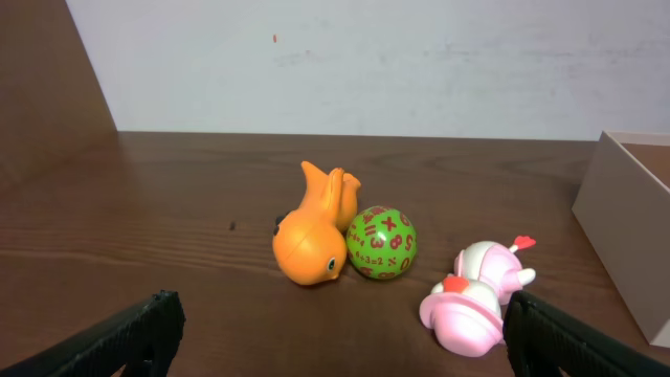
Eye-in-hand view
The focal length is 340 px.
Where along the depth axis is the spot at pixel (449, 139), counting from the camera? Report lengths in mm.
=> Its depth is about 603 mm.
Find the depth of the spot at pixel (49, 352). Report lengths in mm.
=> Somewhere near 63 mm.
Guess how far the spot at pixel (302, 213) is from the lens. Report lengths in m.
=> The spot at pixel (302, 213) sits about 0.321 m away.
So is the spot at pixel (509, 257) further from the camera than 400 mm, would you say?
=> No.
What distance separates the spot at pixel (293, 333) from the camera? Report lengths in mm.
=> It's roughly 281 mm from the lens.
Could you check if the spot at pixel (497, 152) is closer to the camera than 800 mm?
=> Yes.
